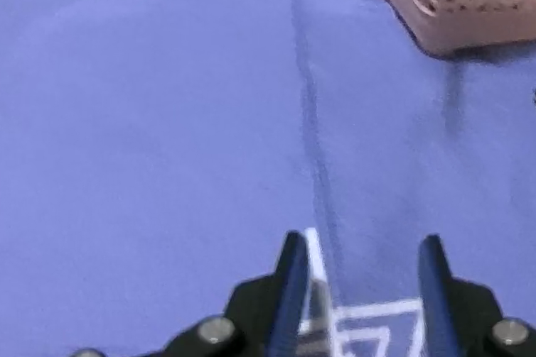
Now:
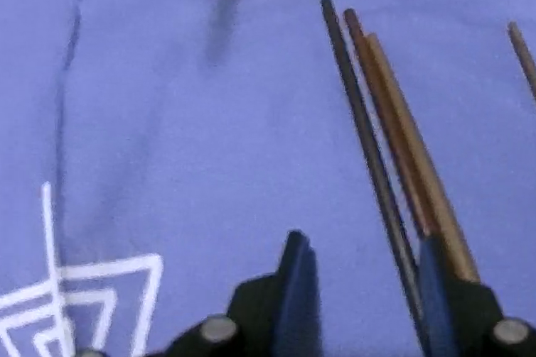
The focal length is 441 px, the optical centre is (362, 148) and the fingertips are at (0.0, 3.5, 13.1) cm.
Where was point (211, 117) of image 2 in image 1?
[463, 189]
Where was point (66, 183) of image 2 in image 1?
[340, 235]
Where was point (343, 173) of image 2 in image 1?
out of view
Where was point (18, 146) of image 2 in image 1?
[275, 197]
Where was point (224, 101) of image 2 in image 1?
[472, 175]
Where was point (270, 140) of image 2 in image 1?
[514, 219]
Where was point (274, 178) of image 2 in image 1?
[521, 247]
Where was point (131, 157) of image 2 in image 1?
[399, 217]
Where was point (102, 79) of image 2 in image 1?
[357, 145]
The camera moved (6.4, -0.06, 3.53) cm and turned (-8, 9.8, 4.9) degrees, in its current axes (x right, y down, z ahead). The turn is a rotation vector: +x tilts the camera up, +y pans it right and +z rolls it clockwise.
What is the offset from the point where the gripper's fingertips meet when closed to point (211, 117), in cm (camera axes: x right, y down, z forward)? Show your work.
Match in image 1: (463, 189)
Lens distortion: small
Corrected for the turn = (463, 189) rotated by (8, -9.8, -4.9) degrees = (386, 122)
Shift in x = 386 - 211 = 175 px
Pixels from centre = 386 - 362 = 24 px
Depth = (focal length * move right - pixels from centre * move ahead) / shift = (441 * 6.4 - 24 * 3.53) / 175 = (2822.4 - 84.72) / 175 = 2737.68 / 175 = 15.6 cm
Right of the camera ≈ -5.6 cm
Down from the camera ≈ -1.2 cm
From the fingertips = (right, down, depth) - fingertips = (-5.6, -1.2, 15.6) - (0.0, 3.5, 13.1) = (-5.6, -4.7, 2.5) cm
If I closed now, would that point be between the fingertips? no
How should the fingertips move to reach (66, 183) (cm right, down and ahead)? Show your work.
Match in image 1: (340, 235)
Lens distortion: too large to triangulate
Depth by eye ≈ 12.6 cm
Right of the camera ≈ -10.2 cm
Down from the camera ≈ 1.2 cm
From the fingertips = (right, down, depth) - fingertips = (-10.2, 1.2, 12.6) - (0.0, 3.5, 13.1) = (-10.2, -2.3, -0.5) cm
If I closed now, would that point be between the fingertips? no
